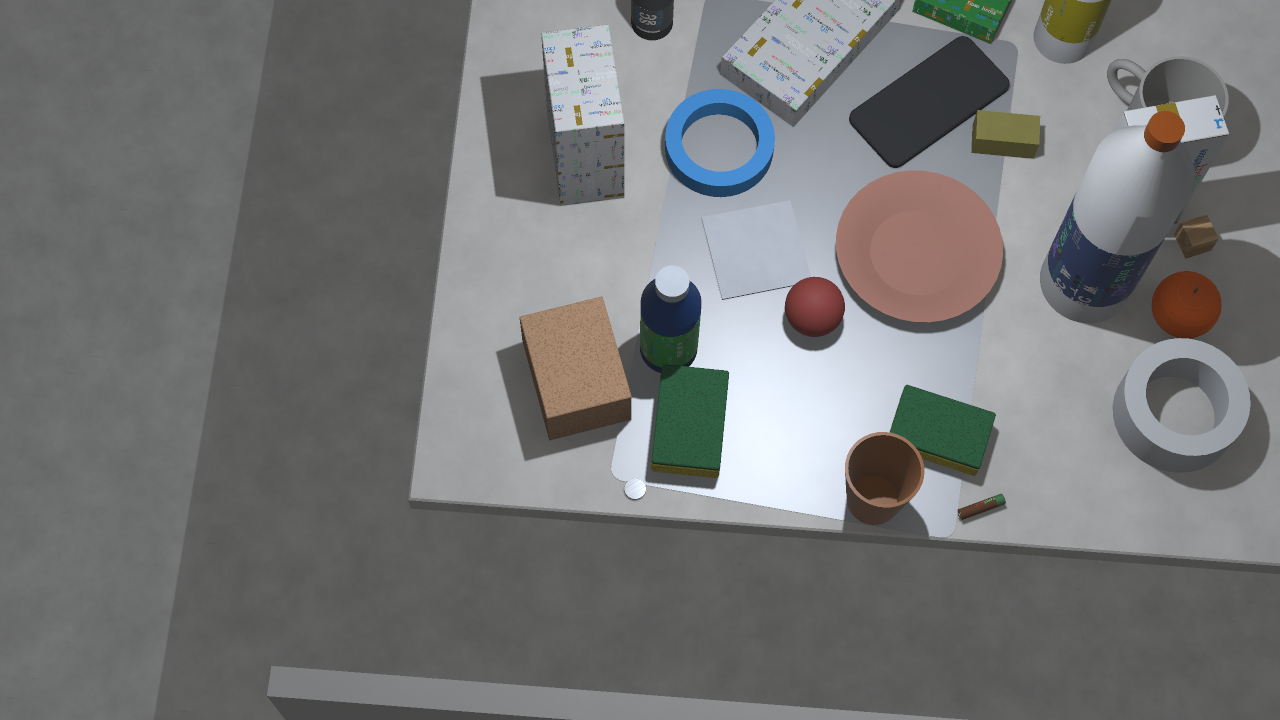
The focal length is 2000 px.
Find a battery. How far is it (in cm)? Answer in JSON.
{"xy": [981, 506], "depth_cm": 182.9}
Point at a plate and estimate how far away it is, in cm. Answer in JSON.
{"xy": [919, 246], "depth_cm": 193.2}
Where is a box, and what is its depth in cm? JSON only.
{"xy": [584, 114], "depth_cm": 181.5}
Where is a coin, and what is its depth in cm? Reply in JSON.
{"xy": [635, 489], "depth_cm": 184.1}
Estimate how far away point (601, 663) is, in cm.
262.9
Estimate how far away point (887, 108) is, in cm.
198.3
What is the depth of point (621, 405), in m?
1.825
